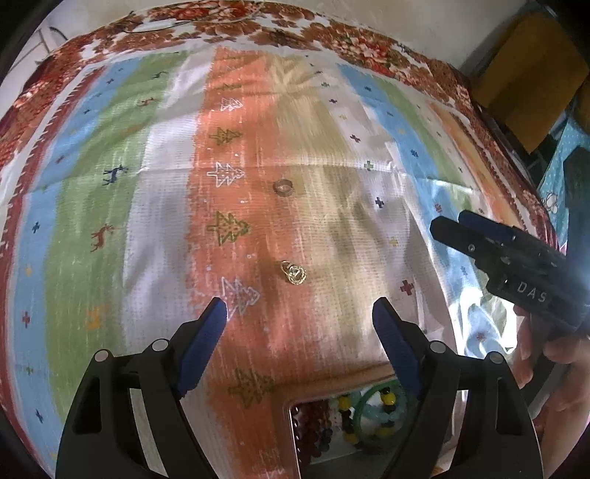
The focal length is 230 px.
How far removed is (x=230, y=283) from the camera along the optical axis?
7.58 inches

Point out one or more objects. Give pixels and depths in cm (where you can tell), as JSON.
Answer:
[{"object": "small ring", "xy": [283, 186]}, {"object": "light wooden box", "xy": [332, 383], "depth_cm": 16.3}, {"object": "striped cloth", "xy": [332, 155], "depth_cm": 28.8}, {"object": "green bangle", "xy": [379, 409]}]

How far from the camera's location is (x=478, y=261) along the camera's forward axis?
0.107 meters

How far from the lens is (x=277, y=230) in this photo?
22.6cm

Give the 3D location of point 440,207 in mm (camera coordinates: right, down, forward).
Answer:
(241, -62, 330)

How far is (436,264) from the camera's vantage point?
0.270 metres

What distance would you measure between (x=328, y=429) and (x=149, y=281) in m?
0.210

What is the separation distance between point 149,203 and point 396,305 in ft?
0.945

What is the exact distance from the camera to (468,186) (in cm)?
40.9

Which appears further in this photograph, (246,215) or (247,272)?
(246,215)

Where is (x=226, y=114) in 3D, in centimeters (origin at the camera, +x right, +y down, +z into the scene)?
(-10.2, -18.3, 27.3)

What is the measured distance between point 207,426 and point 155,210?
0.208m

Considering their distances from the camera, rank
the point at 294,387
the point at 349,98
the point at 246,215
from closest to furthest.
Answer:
1. the point at 294,387
2. the point at 246,215
3. the point at 349,98

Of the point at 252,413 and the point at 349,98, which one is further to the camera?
the point at 349,98

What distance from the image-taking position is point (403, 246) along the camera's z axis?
0.266 m

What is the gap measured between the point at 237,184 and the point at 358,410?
0.264m

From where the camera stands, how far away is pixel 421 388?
0.058m

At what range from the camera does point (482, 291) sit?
0.947ft
